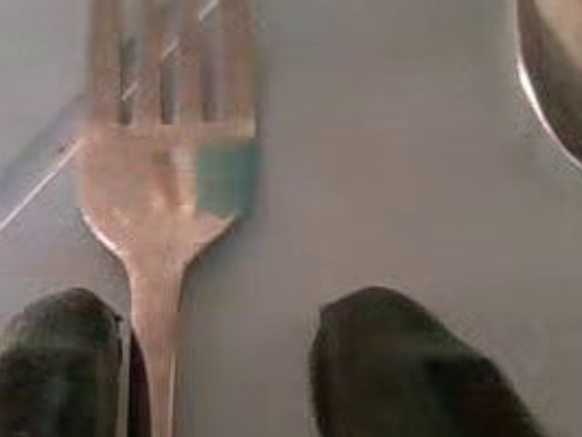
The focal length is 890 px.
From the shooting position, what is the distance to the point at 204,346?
102mm

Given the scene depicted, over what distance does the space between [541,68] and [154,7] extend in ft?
0.168

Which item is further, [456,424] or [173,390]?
[173,390]

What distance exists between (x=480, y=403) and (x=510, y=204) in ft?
0.135

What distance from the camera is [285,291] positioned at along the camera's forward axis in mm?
106

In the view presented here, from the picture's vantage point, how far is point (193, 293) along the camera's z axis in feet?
0.344

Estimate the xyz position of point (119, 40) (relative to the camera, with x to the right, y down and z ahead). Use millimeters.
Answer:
(-24, -25, 122)

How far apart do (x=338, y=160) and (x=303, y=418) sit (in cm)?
3.3

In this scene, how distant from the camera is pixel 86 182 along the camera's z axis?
0.112 metres

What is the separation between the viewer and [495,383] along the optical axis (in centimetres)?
8.0

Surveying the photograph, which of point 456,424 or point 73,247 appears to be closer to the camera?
point 456,424

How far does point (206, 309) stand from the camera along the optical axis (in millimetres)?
104

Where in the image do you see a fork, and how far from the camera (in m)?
(171, 127), 0.115 m

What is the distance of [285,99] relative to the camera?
0.385 ft

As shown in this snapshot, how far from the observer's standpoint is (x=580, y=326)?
0.345ft

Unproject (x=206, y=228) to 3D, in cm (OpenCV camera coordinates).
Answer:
(-1.1, 0.1, 10.8)
